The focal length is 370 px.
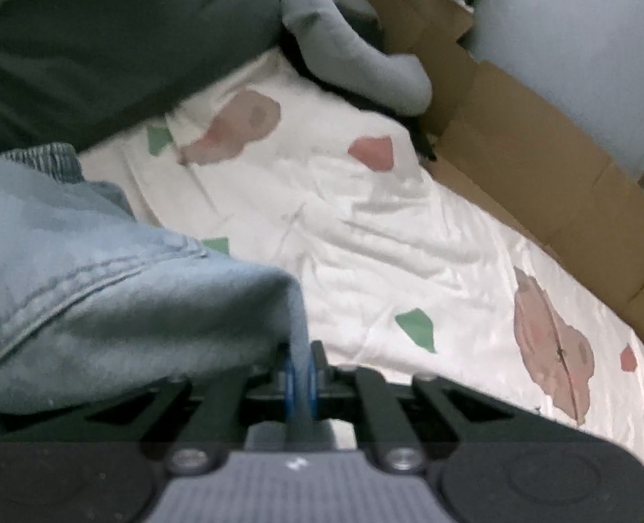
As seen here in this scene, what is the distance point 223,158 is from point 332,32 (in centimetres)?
21.8

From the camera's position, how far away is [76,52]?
0.24 meters

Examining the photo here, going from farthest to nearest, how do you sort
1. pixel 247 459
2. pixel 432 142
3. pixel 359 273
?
pixel 432 142 → pixel 359 273 → pixel 247 459

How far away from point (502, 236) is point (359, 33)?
14.24 inches

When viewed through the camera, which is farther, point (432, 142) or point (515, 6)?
point (432, 142)

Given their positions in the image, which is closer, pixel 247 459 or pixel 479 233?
pixel 247 459

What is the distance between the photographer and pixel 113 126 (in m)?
0.32

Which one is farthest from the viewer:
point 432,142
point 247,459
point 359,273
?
point 432,142

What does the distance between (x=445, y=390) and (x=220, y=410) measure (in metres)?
0.06

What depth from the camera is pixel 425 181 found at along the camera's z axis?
0.46 m

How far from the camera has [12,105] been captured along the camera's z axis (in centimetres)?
21.6

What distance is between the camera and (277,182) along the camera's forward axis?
35.8 cm

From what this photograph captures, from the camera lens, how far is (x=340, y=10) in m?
0.45

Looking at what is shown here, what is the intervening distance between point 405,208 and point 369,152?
0.248 feet

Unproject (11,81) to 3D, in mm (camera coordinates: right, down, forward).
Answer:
(-265, -162, 204)

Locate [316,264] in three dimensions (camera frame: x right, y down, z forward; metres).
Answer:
(-0.005, 0.003, 0.321)

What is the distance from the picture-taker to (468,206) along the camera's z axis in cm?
47.4

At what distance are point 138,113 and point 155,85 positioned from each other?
0.04m

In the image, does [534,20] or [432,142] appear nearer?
[534,20]

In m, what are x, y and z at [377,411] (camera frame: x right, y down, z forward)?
(0.013, 0.033, 0.076)

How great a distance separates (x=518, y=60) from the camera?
1.505 feet

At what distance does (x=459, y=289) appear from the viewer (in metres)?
0.37

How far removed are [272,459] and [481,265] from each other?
1.310 ft
